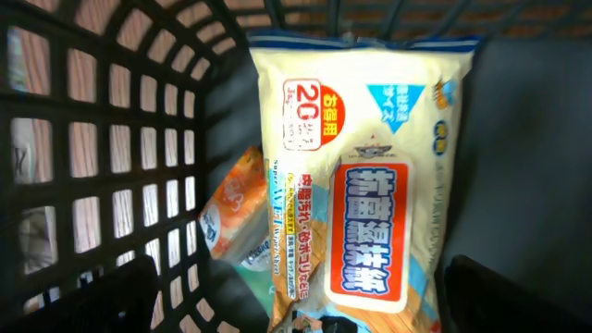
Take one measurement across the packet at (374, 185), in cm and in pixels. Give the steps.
Actual span ≈ 10.7 cm
Opposite edges: (267, 182), (448, 188)
Apparent span = sqrt((448 - 267)^2 + (188 - 182)^2) = 181 px
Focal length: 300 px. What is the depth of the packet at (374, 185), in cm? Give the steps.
Depth = focal length * actual span / apparent span = 300 * 10.7 / 181 = 17.7 cm
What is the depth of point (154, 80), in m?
0.183
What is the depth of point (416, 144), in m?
0.167
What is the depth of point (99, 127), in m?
0.147
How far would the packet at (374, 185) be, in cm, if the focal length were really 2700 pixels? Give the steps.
Depth = focal length * actual span / apparent span = 2700 * 10.7 / 181 = 159.6 cm
